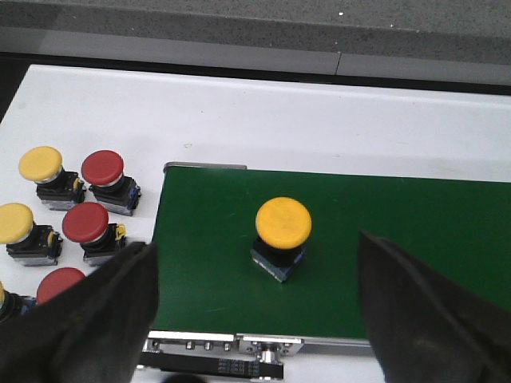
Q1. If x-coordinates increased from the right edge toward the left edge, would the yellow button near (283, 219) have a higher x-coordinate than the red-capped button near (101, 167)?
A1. no

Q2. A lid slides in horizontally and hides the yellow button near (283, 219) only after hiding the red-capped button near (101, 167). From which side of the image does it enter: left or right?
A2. left

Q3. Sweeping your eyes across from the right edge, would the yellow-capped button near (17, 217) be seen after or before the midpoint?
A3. after

